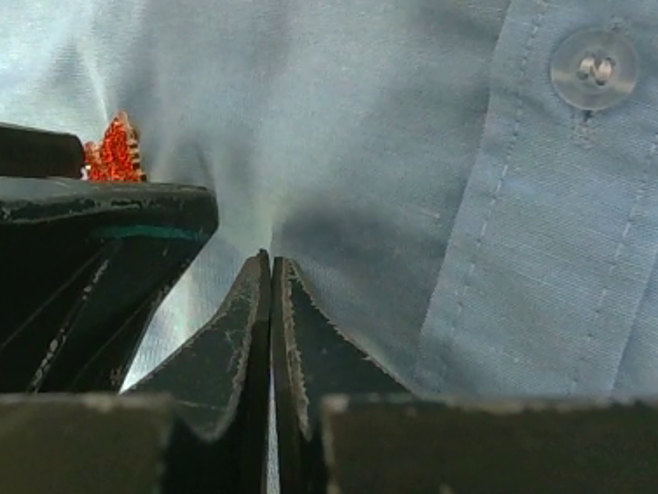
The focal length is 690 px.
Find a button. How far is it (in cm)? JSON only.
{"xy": [594, 67], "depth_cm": 9.8}
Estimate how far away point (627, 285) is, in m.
0.097
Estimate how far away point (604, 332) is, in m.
0.100
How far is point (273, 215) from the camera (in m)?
0.146
